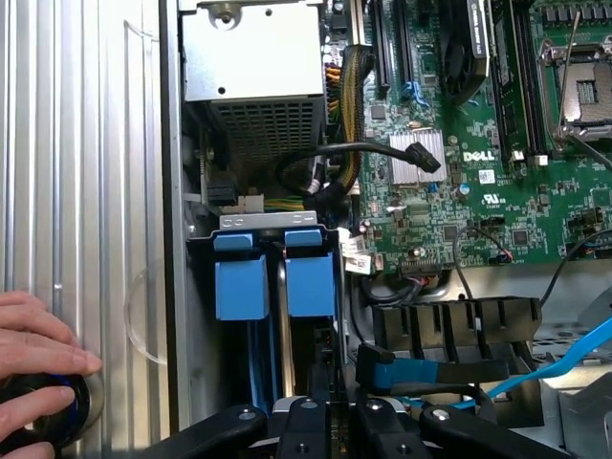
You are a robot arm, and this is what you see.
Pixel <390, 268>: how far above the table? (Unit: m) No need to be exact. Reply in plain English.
Pixel <390, 268> is 0.02 meters above the table.
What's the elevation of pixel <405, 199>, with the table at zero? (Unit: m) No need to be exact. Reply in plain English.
Measured up from the table, pixel <405, 199> is at 0.02 meters.
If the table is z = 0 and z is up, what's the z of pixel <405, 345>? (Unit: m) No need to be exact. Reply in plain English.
Measured up from the table, pixel <405, 345> is at 0.09 meters.
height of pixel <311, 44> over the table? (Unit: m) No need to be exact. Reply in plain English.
Pixel <311, 44> is 0.17 meters above the table.
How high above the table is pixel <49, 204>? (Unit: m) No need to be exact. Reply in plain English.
Measured up from the table, pixel <49, 204> is at 0.00 meters.
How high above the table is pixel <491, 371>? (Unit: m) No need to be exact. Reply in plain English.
Pixel <491, 371> is 0.18 meters above the table.
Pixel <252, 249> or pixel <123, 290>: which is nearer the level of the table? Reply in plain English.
Of pixel <252, 249> and pixel <123, 290>, pixel <123, 290> is lower.
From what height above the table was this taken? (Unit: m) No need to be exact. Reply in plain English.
The lens's height over the table is 0.33 meters.
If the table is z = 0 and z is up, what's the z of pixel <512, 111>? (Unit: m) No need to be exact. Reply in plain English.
Pixel <512, 111> is 0.03 meters above the table.
